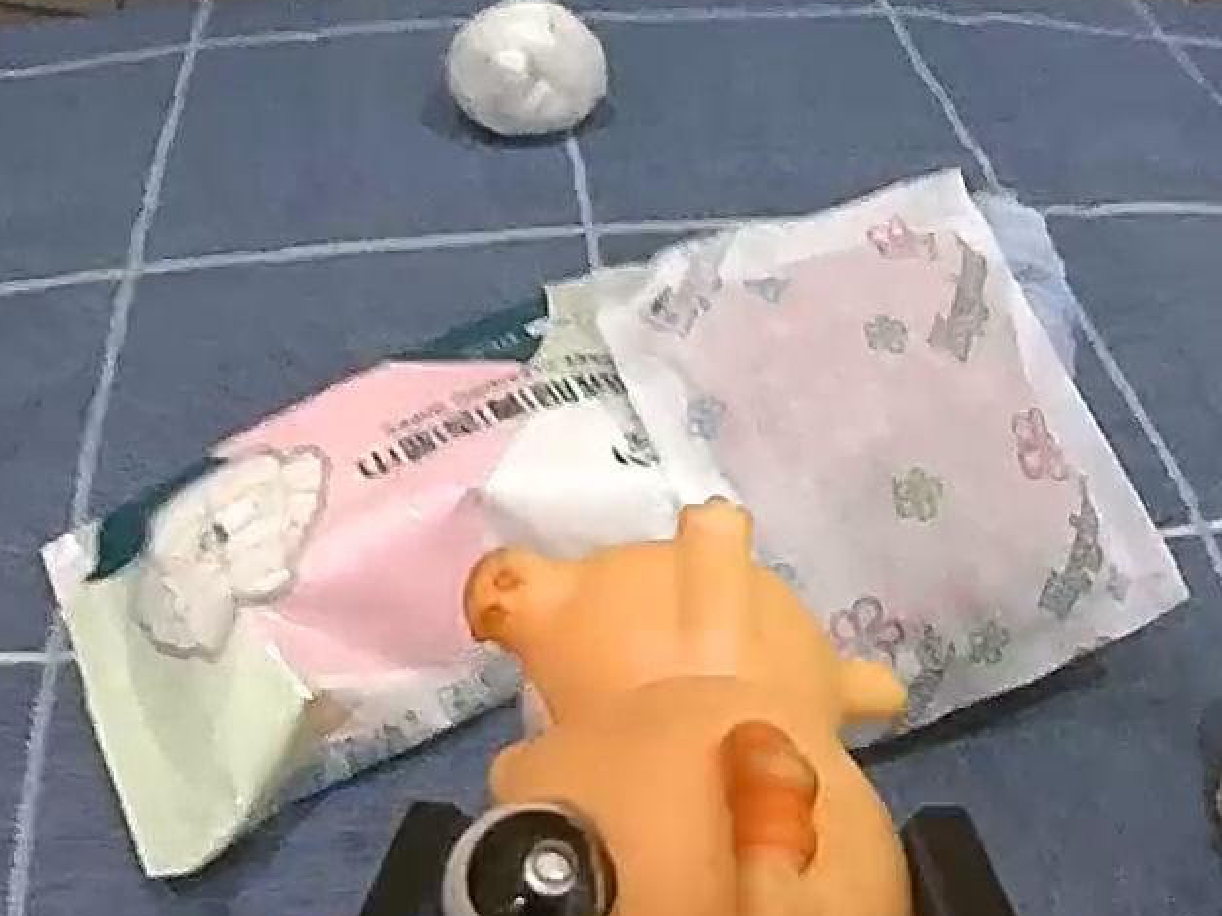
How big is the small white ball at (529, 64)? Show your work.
Real span ~ 4.2 cm
Edges: (475, 119), (577, 18)
Span in pixels = sqrt((577 - 475)**2 + (119 - 18)**2) = 144 px
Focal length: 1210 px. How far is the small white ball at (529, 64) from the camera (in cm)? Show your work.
Depth = focal length * real span / span in pixels = 1210 * 4.2 / 144 = 35.3 cm
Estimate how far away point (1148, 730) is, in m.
0.22
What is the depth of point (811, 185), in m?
0.34
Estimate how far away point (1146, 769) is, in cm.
21.7
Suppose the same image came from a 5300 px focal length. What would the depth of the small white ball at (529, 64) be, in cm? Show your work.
Depth = focal length * real span / span in pixels = 5300 * 4.2 / 144 = 154.6 cm
